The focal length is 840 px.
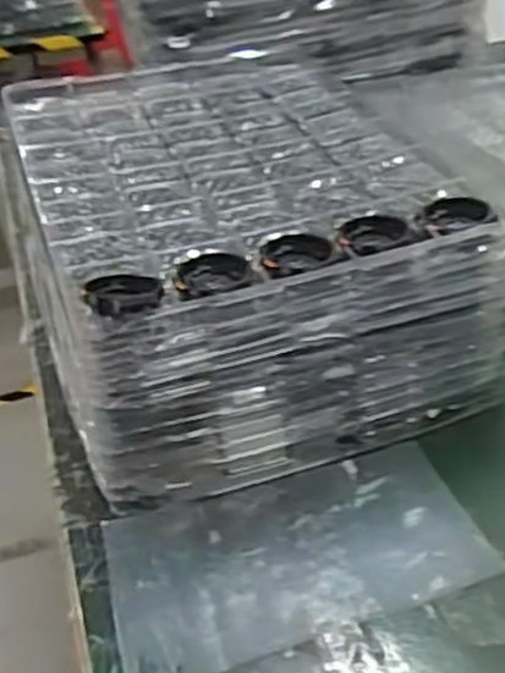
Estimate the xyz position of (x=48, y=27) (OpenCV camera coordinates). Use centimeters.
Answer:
(-47.8, -72.8, 203.5)

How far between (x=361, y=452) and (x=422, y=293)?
124mm

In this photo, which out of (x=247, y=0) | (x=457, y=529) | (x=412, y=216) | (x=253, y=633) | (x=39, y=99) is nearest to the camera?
(x=253, y=633)

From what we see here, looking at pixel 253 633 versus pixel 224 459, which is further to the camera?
pixel 224 459

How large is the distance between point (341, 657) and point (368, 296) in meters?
0.216

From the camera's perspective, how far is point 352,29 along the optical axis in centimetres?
104.2

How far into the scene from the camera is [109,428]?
21.18 inches

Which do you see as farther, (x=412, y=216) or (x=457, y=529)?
(x=412, y=216)

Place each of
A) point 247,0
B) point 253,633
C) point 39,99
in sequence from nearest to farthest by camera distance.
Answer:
point 253,633 → point 39,99 → point 247,0

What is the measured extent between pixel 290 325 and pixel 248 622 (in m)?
0.177

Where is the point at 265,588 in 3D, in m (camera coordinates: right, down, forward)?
(0.008, 0.149, 0.493)

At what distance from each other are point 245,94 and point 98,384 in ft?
1.358

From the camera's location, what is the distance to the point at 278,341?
0.520 m

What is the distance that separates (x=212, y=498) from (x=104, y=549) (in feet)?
0.247

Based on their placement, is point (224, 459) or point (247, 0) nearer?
point (224, 459)

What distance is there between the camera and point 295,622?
468 millimetres

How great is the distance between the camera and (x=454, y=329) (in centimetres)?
56.3

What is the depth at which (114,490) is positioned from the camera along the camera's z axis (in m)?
0.556

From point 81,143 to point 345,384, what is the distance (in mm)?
336

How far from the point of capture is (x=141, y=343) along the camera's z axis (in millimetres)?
497

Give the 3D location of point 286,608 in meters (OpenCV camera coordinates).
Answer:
(0.020, 0.156, 0.477)

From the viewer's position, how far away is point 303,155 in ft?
2.301

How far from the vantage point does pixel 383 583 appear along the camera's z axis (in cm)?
48.3
